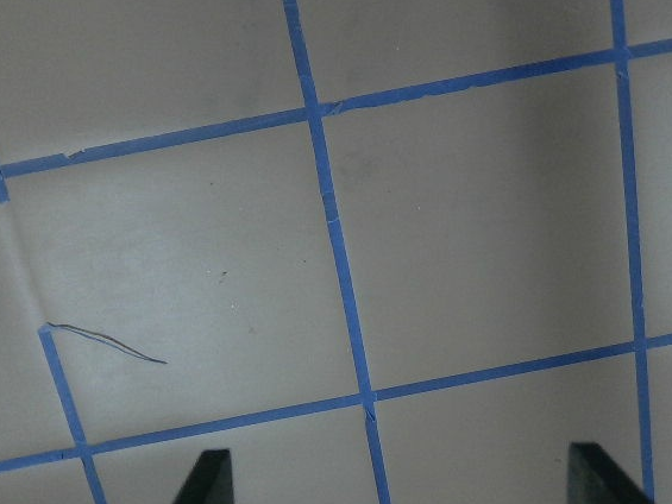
| distance from camera to point (56, 111) (inches) | 16.5 |
| point (502, 182) depth estimate (inches) | 17.1 |
| depth to point (333, 219) (inches) | 17.3 |
| straight-line distance point (333, 219) to point (56, 111) (inches) | 8.7 |
| range to point (383, 363) (inches) | 18.3 |
| point (544, 212) range from camera (inches) | 17.3 |
| point (44, 356) camera depth (inches) | 18.1 |
